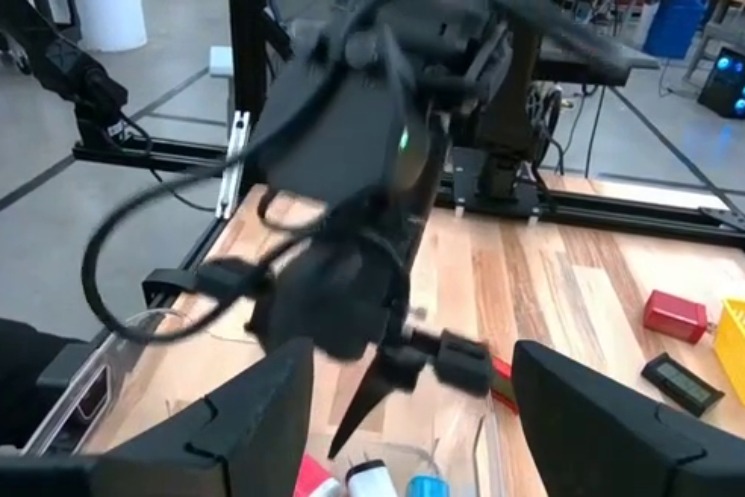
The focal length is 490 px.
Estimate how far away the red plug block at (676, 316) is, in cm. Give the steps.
Real size ≈ 4.7 cm
Edges: (670, 336), (683, 298)
Size in the image = √((683 - 670)² + (336 - 298)²) = 40 px
Depth = focal length × real size / size in the image = 490 × 4.7 / 40 = 57.6 cm
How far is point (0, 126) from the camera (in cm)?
283.3
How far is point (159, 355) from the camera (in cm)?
45.8
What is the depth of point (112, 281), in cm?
182.3
